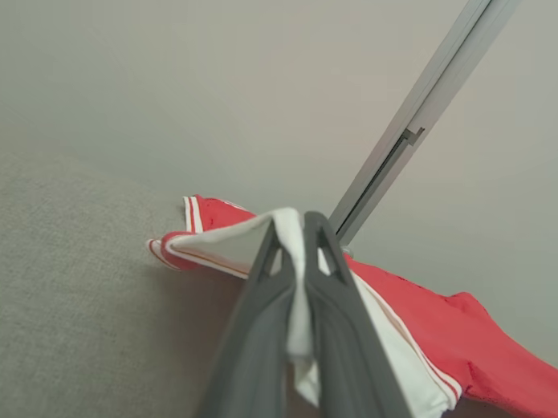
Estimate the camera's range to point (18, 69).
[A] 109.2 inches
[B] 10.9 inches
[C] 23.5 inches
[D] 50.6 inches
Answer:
C
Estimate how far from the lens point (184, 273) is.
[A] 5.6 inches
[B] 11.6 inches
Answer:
B
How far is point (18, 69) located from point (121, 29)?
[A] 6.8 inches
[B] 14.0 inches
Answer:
A
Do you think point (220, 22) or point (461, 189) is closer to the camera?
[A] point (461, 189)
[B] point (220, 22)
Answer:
B
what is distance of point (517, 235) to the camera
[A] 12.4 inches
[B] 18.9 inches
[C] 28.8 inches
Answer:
C
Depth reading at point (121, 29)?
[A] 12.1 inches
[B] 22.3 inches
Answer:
B
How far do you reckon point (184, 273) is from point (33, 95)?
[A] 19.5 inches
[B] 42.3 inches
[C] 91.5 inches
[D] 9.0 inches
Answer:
A
